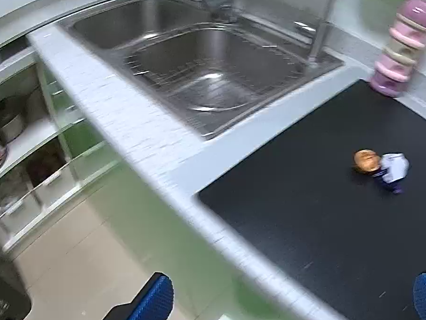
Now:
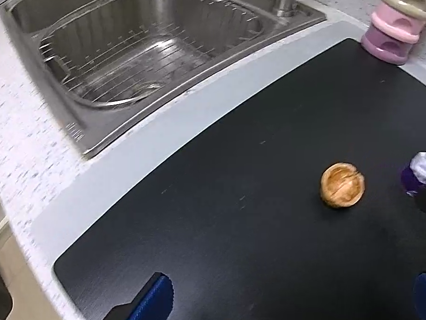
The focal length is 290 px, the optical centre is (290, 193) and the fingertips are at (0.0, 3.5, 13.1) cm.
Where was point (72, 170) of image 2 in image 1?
[198, 145]
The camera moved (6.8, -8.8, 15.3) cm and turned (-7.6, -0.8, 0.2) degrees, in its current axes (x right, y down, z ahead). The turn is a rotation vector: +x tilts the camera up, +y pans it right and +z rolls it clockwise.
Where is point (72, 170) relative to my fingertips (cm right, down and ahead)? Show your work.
In image 1: (198, 145)
Lens distortion: too large to triangulate
Estimated depth ≈ 19.2 cm
Right of the camera ≈ -18.4 cm
Down from the camera ≈ -2.0 cm
From the fingertips = (right, down, depth) - fingertips = (-18.4, -2.0, 19.2) - (0.0, 3.5, 13.1) = (-18.4, -5.5, 6.1) cm
Between the fingers? no
